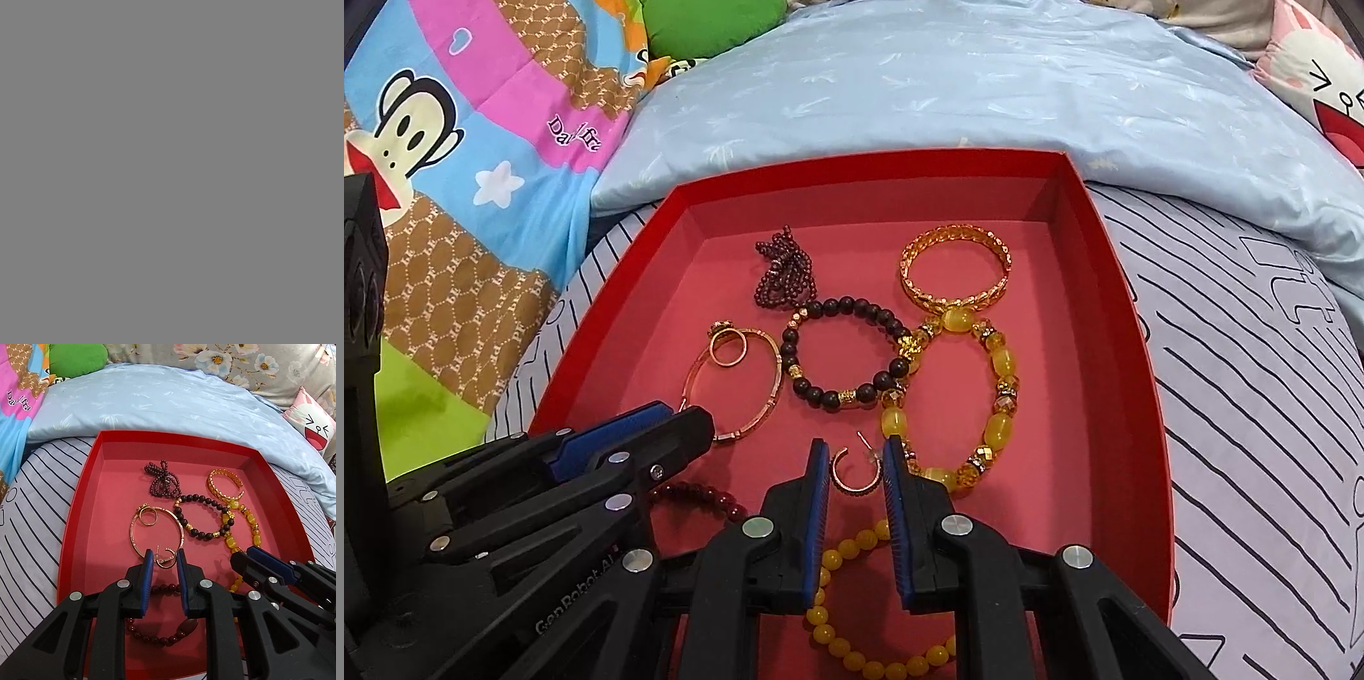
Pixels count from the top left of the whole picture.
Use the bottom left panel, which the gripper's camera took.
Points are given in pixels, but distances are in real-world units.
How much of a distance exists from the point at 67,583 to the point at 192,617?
0.273 feet

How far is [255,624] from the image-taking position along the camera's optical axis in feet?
0.154

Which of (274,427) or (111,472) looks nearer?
(111,472)

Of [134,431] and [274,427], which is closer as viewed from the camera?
[134,431]

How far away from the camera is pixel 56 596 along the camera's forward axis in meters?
0.104

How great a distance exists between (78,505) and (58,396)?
395mm

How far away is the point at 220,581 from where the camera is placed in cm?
14.0

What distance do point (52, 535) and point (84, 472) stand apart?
0.077 meters

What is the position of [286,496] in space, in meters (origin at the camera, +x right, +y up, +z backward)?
(0.154, 0.019, -0.164)

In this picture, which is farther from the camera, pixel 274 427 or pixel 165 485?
pixel 274 427

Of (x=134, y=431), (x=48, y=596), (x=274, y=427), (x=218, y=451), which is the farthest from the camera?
(x=274, y=427)

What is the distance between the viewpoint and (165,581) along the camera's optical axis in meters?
0.134

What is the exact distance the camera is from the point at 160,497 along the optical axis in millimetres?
184

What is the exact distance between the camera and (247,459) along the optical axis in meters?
0.227

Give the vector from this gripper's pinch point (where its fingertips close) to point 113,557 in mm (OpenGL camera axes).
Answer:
(-46, -7, -6)

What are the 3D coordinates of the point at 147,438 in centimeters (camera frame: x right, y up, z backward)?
(-2.5, 9.3, -18.6)

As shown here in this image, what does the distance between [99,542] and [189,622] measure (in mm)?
110

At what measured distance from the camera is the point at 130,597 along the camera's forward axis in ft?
0.228

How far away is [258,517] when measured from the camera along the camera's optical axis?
0.640 feet

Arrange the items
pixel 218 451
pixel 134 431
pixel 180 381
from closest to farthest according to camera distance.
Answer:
pixel 134 431, pixel 218 451, pixel 180 381

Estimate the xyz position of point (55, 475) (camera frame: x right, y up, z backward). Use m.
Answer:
(-0.157, 0.052, -0.177)

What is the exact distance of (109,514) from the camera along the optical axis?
160mm

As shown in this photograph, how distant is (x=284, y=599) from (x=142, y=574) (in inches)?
3.44

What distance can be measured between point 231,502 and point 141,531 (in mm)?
118

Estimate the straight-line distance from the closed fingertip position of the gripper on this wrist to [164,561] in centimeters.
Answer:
1.7

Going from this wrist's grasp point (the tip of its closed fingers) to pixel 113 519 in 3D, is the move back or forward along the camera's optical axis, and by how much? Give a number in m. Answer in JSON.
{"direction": "forward", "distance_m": 0.027}

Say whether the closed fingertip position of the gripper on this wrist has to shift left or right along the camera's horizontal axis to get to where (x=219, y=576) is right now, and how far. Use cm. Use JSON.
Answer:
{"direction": "right", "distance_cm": 5.6}
